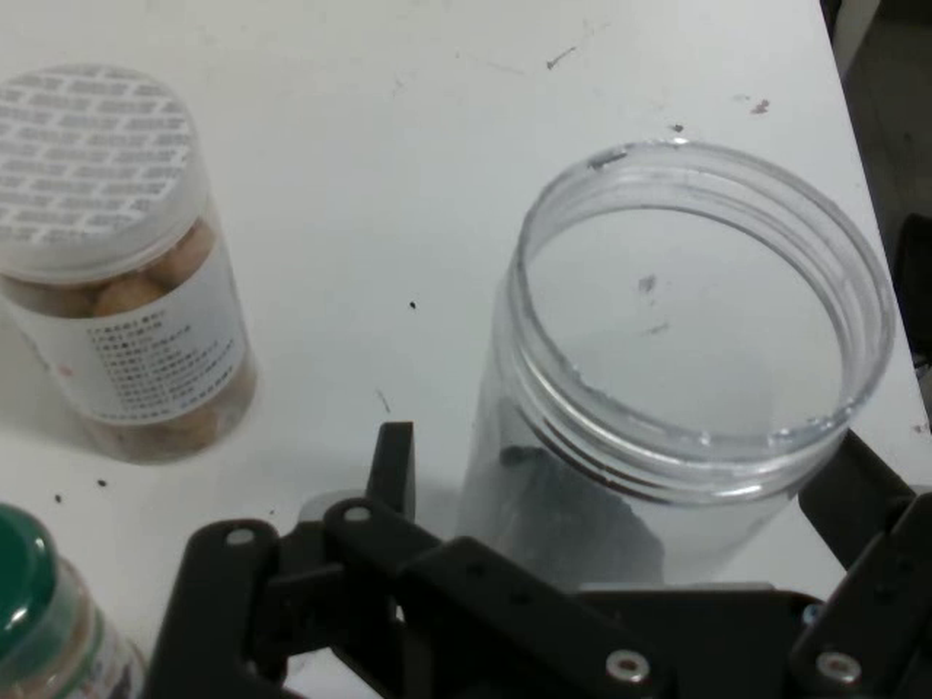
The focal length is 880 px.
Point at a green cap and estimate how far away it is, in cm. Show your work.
Position in the image: (37, 615)
Endpoints: (37, 522), (37, 669)
Size in pixels = 669 − 522 = 147 px
Physical size ≈ 3.2 cm
Depth = focal length × physical size ÷ size in pixels = 880 × 3.2 ÷ 147 = 19.2 cm
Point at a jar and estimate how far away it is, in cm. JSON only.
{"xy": [118, 287], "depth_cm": 22.9}
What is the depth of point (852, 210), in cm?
39.1
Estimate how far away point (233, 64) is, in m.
0.418
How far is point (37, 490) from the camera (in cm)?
30.0
